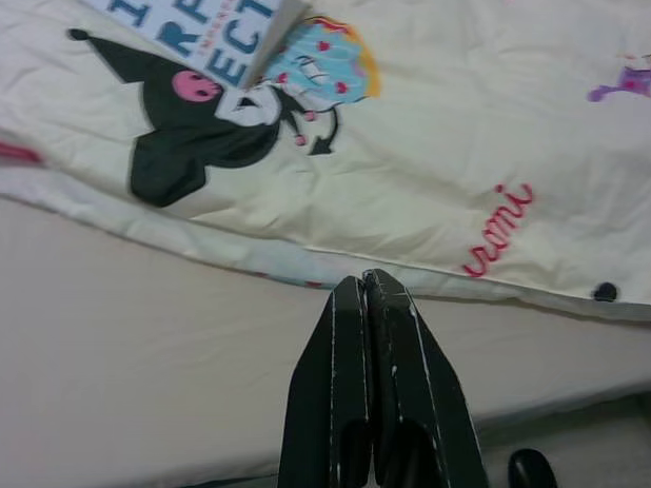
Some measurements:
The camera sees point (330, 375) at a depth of 7.2 centimeters.
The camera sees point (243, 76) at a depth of 41.3 centimeters.
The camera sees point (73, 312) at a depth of 37.2 centimeters.
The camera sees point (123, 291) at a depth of 37.8 centimeters.
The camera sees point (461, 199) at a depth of 35.4 centimeters.
